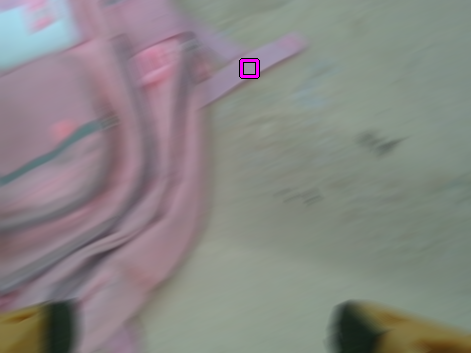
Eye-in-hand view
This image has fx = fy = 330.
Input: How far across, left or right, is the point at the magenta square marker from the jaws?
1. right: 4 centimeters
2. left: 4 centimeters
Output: 1
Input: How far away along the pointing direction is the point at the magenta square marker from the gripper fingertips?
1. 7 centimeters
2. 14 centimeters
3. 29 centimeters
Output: 3
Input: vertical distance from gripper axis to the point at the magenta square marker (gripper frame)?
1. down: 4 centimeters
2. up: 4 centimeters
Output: 2
